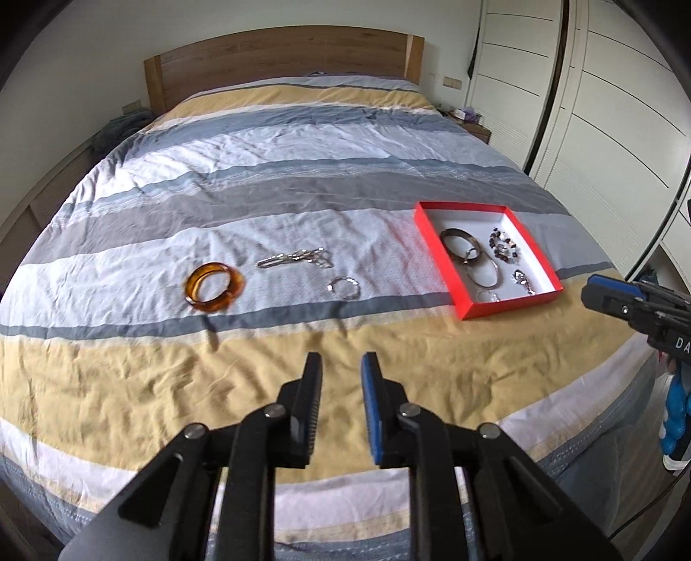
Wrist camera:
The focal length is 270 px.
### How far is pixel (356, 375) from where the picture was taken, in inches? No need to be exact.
10 inches

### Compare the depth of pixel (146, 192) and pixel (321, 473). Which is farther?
Pixel (146, 192)

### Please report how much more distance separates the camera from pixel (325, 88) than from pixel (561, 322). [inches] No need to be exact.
31 inches

